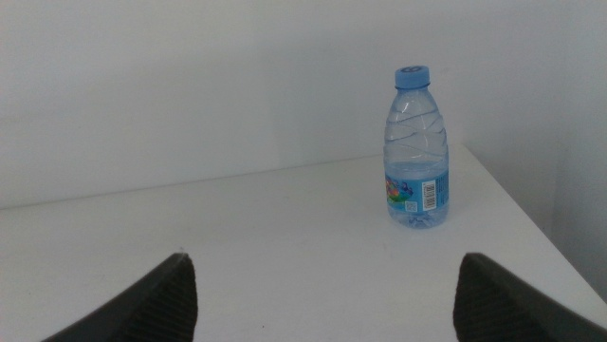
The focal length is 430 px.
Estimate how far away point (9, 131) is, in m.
0.629
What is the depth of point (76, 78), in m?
0.593
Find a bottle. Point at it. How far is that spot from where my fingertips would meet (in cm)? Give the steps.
Where the fingertips would meet: pixel (327, 284), depth ~ 11.9 cm
Bottle: pixel (415, 150), depth ~ 41.3 cm
Forward = object depth - fingertip depth = 41.3 - 11.9 = 29.4 cm
Right of the fingertips ~ 10.2 cm
Down from the fingertips ~ -5.0 cm
Total distance = sqrt(forward**2 + right**2 + down**2) = sqrt(29.4**2 + 10.2**2 + (-5.0)**2) = 31.5 cm
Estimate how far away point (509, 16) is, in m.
0.554
